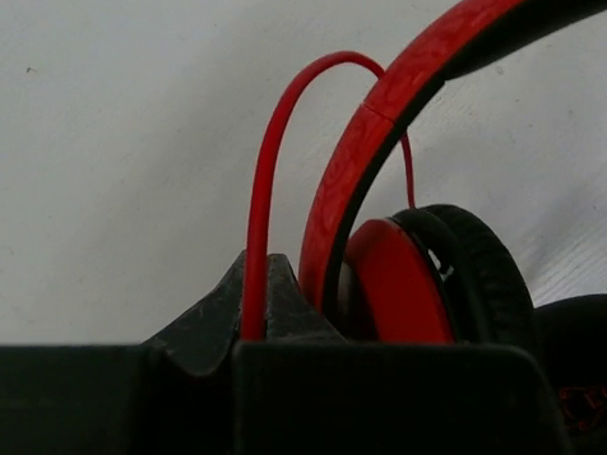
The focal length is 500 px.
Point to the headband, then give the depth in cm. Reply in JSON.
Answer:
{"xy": [360, 152], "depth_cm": 12.6}

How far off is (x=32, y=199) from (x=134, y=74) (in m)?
0.125

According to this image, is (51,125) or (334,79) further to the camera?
(51,125)

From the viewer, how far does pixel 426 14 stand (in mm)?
318

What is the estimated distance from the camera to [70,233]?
1.211ft

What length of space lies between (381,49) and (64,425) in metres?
0.327

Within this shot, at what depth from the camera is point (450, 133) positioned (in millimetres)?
320

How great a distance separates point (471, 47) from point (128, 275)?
0.308 metres

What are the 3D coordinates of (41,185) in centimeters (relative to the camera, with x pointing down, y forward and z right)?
(-3.2, 37.1, -20.0)

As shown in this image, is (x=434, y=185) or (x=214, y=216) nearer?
(x=434, y=185)

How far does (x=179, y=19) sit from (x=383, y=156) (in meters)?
0.280

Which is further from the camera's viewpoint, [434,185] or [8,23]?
[8,23]

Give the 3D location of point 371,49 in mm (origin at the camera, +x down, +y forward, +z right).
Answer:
(-117, 325, 45)

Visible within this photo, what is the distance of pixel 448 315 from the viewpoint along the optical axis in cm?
13.2

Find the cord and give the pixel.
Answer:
(259, 203)

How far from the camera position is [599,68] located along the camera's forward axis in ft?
0.994

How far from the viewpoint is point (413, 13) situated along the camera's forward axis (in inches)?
12.58

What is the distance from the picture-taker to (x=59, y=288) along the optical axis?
0.373 meters

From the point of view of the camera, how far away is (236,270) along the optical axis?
0.125 meters
